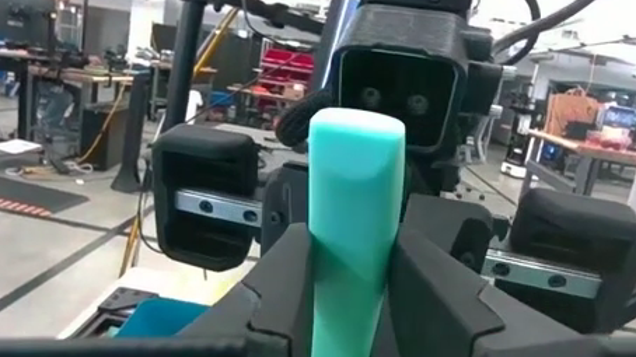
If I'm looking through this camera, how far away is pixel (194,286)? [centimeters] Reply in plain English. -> That's 68 cm.
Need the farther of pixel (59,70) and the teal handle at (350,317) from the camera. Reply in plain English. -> Pixel (59,70) is further.
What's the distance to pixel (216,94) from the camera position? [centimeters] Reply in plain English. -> It's roughly 465 cm from the lens.
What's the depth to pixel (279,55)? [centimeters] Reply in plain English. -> I'd estimate 512 cm.
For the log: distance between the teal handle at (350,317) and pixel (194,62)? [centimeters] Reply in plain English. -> The distance is about 96 cm.
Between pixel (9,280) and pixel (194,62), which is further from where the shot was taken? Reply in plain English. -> Pixel (9,280) is the more distant one.
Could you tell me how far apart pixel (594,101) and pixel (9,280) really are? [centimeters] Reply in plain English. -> I'd say 421 cm.
